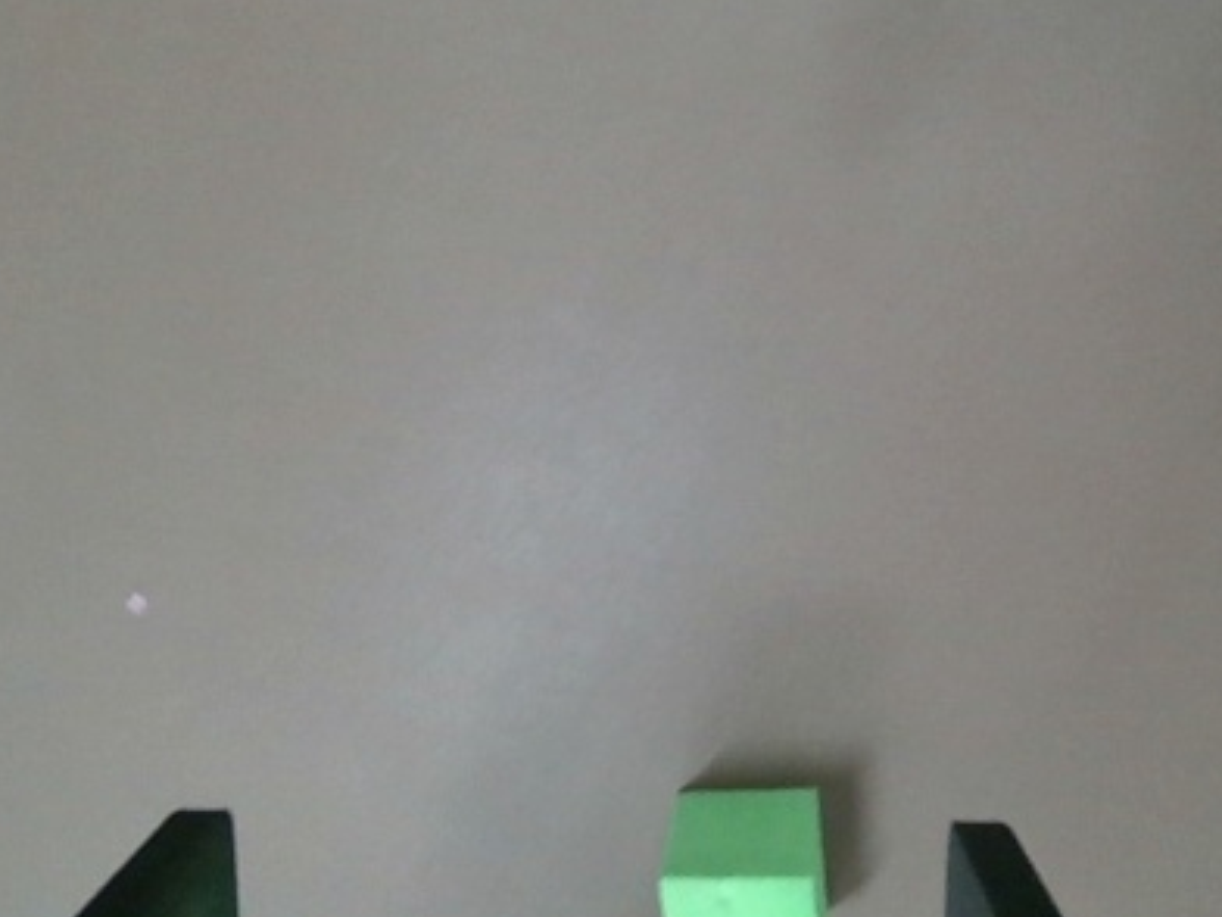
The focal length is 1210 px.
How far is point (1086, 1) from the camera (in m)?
0.407
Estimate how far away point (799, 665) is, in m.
0.487
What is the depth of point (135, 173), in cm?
47.5
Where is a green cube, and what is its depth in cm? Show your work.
Location: (743, 906)
Opposite edges: (659, 899), (824, 899)
Size in the image = 824 - 659 = 165 px
Physical size ~ 6.2 cm
Depth = focal length * physical size / size in the image = 1210 * 6.2 / 165 = 45.5 cm
